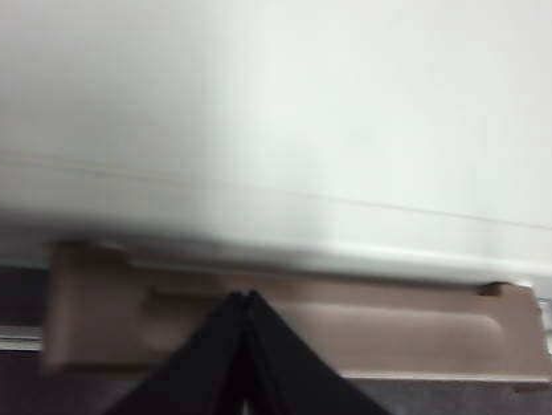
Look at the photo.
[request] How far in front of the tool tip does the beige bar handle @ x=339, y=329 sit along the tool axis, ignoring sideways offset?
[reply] 2.0 cm.
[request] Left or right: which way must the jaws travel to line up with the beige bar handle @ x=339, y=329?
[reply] Right.
